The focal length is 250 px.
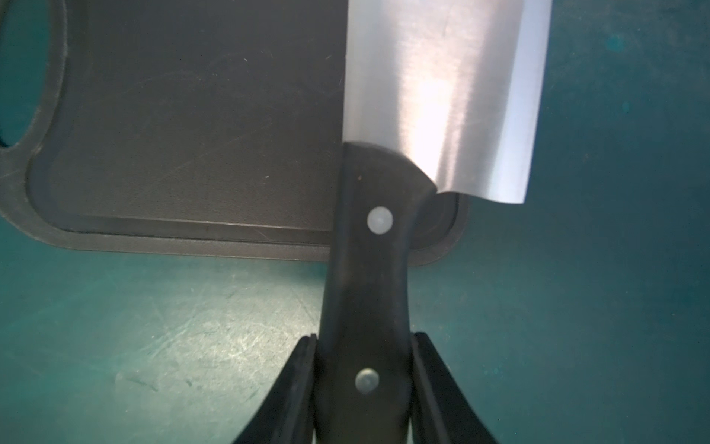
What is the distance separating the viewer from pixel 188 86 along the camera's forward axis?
16.4cm

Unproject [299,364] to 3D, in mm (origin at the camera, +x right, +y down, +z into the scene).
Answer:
(-17, 40, 76)

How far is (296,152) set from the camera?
0.570 feet

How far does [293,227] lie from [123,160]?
4.44 inches

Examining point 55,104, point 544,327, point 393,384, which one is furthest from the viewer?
point 544,327

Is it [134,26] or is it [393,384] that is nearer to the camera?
[393,384]

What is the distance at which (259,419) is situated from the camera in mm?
58

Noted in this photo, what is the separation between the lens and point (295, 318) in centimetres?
17.0

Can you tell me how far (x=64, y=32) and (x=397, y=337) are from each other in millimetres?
256

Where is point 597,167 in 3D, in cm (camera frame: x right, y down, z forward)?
(20.7, -4.3, 21.5)

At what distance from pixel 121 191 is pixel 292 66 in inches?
5.32

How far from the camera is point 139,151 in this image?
0.157 meters

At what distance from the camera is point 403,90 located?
0.267ft

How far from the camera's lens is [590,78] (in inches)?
8.60

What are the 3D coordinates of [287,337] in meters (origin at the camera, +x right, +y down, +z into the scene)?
(-0.045, 0.072, 0.169)

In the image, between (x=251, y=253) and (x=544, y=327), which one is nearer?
(x=251, y=253)

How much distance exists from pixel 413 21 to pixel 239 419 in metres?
0.218

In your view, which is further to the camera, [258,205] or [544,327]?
[544,327]

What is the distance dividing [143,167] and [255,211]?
0.242 ft

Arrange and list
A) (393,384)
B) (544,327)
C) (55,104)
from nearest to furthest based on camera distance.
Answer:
(393,384), (55,104), (544,327)

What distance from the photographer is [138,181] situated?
0.157 metres

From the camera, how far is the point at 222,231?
0.164 m

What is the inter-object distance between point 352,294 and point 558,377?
0.223 m
